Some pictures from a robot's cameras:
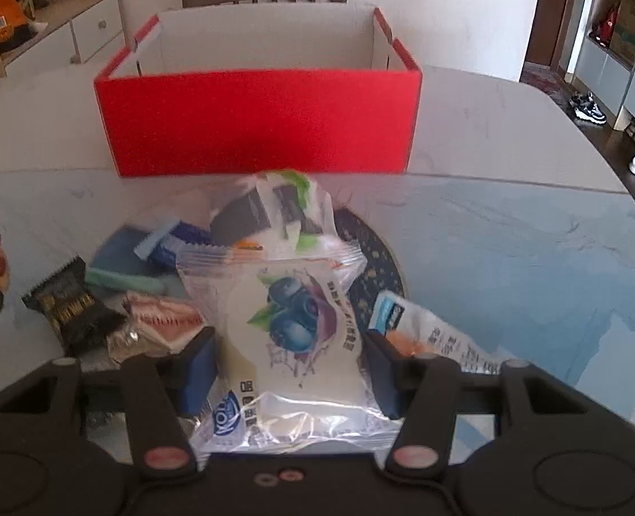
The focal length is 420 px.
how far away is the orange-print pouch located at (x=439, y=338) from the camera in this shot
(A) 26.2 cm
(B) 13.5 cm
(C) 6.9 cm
A

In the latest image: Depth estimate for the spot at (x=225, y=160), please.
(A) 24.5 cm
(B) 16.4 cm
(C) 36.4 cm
C

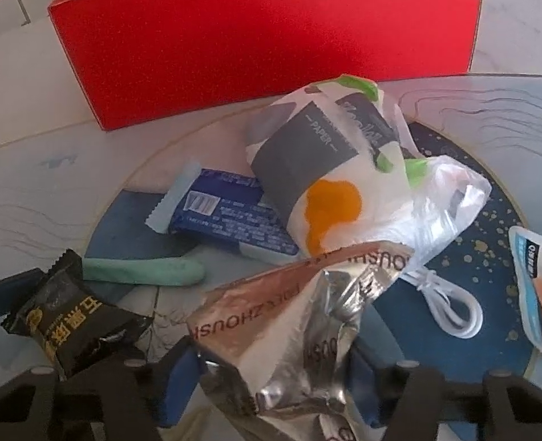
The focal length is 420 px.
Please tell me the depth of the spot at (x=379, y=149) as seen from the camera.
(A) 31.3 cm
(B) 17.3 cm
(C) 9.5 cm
B

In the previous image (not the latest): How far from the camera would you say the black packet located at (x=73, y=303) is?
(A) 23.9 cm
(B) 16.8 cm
A

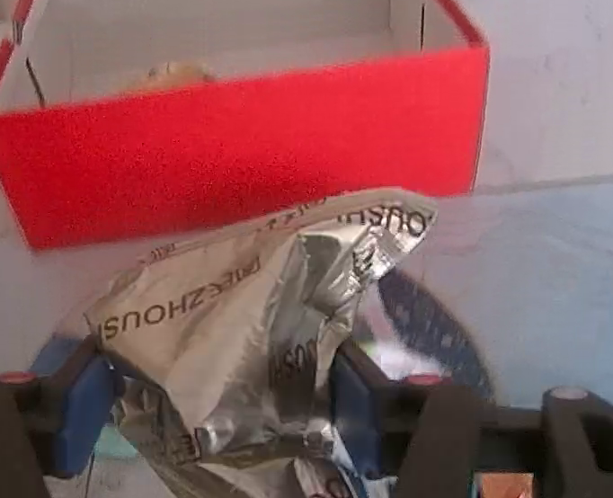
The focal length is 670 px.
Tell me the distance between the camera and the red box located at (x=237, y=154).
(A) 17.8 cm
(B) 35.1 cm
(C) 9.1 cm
B

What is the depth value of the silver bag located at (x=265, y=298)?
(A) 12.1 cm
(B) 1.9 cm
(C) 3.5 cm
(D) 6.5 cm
A

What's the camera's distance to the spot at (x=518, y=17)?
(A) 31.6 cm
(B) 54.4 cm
B

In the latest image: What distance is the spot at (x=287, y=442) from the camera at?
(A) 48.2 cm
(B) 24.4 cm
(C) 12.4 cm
C

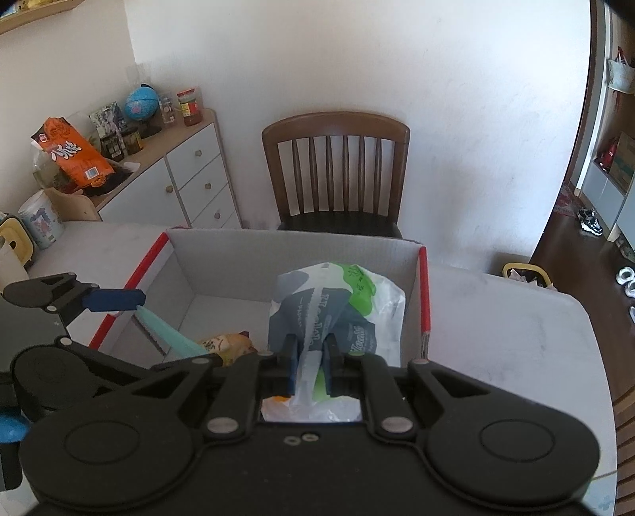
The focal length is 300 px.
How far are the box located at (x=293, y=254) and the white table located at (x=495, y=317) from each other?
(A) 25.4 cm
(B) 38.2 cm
A

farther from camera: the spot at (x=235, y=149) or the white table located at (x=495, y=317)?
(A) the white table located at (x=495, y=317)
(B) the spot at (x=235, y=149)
B

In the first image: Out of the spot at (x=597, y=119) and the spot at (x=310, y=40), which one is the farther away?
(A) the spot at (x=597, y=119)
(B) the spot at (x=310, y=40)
A

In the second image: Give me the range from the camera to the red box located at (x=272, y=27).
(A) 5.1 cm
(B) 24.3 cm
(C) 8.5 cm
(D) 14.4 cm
B

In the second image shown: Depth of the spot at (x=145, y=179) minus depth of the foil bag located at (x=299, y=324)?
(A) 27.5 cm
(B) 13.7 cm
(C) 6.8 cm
B

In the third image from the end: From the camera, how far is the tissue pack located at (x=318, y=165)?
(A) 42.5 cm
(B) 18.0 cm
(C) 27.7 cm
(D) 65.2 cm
B

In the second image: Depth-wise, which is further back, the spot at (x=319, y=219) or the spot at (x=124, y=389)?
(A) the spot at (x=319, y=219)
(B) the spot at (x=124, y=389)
A

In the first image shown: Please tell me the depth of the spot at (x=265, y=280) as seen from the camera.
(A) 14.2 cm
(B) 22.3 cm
A

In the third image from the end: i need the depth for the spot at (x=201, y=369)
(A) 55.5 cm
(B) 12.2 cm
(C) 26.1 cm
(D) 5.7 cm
B

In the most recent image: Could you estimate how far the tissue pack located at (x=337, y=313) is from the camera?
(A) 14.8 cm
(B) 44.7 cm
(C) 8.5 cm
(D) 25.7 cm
A

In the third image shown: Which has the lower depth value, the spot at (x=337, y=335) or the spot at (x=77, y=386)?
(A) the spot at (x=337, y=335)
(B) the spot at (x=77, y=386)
B

